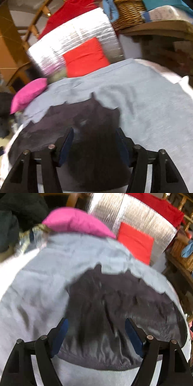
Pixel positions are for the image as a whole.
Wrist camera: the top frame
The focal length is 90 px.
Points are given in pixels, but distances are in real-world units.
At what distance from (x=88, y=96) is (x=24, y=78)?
3.073ft

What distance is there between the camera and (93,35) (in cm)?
79.2

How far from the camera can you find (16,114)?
2.092 ft

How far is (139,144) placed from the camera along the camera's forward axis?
17.7 centimetres

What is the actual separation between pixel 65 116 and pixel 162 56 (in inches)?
34.67

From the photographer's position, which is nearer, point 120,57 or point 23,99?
point 23,99

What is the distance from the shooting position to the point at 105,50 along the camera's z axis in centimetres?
88.7

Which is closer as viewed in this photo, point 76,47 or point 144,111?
point 144,111

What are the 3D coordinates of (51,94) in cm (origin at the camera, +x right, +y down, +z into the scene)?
(-33.0, -2.1, 62.6)

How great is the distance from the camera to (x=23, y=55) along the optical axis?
83.9cm

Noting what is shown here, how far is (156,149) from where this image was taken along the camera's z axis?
0.479ft

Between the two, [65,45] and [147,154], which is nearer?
[147,154]

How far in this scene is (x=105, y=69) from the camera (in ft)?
2.048

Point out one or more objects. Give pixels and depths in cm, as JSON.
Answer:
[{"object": "cover", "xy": [158, 107], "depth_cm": 22.4}]

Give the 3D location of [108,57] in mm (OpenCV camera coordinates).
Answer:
(132, -428, 935)

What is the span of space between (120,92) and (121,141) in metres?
0.266

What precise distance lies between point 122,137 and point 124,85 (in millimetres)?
303

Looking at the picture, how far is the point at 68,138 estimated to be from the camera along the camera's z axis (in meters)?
0.088
